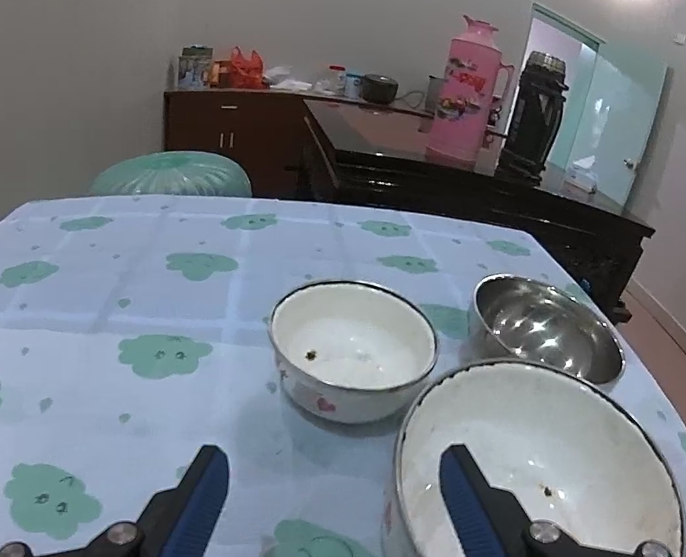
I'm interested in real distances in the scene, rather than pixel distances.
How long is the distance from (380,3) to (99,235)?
286.7 centimetres

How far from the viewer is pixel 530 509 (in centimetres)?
19.1

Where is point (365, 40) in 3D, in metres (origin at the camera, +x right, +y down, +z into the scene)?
(0.166, -1.730, 2.561)

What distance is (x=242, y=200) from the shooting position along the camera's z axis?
0.527 metres

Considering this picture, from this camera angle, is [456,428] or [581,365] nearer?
[456,428]

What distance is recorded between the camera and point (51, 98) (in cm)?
90.0

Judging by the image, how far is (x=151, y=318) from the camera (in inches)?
11.42

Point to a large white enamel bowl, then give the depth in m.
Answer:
[576, 466], 0.193 m

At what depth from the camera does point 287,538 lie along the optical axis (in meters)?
0.165

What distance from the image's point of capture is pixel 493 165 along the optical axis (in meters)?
0.924

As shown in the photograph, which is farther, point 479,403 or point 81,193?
point 81,193

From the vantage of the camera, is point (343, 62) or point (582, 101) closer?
point (343, 62)

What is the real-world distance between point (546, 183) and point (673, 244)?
230.1 cm

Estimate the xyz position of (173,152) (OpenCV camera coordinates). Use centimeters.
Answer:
(-57.2, -45.4, 127.2)

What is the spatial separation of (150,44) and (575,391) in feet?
7.661

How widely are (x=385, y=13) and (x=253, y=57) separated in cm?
99.0

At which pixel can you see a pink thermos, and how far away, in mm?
(467,95), 842 mm

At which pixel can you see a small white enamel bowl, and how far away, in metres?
(354, 354), 0.294 metres

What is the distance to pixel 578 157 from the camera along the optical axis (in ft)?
10.301

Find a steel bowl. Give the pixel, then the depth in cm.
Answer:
[546, 327], 29.6 cm

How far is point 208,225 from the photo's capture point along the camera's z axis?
1.463ft
